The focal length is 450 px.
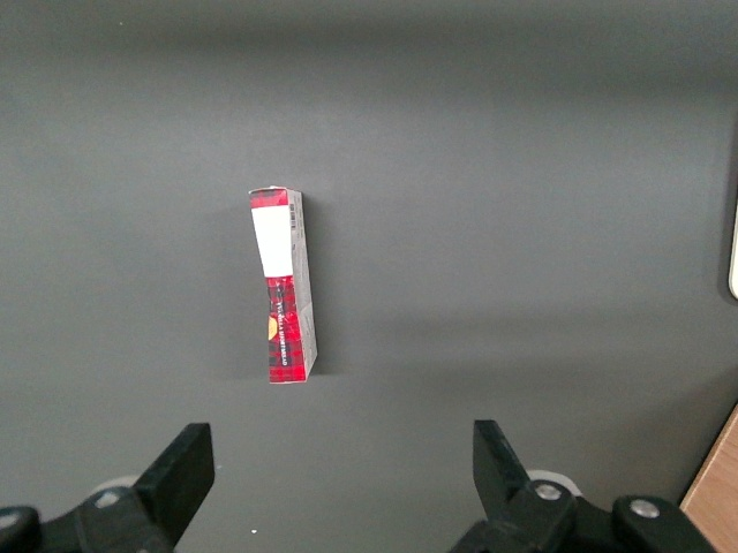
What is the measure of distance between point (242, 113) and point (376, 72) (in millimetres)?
159

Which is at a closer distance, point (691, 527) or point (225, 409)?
point (691, 527)

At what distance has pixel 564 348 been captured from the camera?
55.8cm

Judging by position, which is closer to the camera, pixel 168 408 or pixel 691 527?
pixel 691 527

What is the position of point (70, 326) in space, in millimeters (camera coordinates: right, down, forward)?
(-375, 55, 553)

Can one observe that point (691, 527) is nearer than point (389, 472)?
Yes

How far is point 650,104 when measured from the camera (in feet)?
1.663

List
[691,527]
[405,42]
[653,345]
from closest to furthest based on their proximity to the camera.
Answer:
[691,527] < [405,42] < [653,345]

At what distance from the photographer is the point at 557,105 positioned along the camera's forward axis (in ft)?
1.661

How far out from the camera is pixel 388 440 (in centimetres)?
58.1

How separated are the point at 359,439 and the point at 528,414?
22.2 cm

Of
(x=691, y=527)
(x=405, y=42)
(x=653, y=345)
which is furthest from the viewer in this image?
(x=653, y=345)

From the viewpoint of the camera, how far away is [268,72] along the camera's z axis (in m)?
0.502

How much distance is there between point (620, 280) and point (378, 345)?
307 mm

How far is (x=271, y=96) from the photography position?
506 mm

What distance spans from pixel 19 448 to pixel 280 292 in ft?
1.428

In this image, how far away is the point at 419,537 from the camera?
0.612m

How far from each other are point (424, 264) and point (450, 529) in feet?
1.227

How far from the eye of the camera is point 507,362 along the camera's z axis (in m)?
0.562

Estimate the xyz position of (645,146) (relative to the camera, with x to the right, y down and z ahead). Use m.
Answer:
(0.317, -0.158, 0.516)

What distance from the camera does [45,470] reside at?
589 millimetres

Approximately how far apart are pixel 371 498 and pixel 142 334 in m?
0.366

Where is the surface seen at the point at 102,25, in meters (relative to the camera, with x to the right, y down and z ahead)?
(-0.299, -0.284, 0.493)
